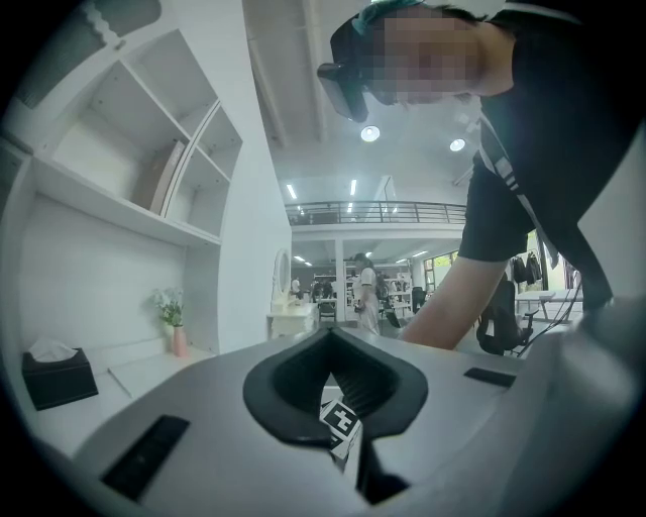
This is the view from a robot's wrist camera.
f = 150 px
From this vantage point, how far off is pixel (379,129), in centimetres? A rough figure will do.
Somewhere near 384 centimetres.

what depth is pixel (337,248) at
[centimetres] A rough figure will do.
It's 478 centimetres away.

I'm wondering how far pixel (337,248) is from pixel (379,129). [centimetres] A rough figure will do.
About 409 centimetres.

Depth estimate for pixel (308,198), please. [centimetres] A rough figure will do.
It's 557 centimetres away.

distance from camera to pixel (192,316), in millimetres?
That's 553 millimetres.

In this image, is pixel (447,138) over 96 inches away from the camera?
Yes.

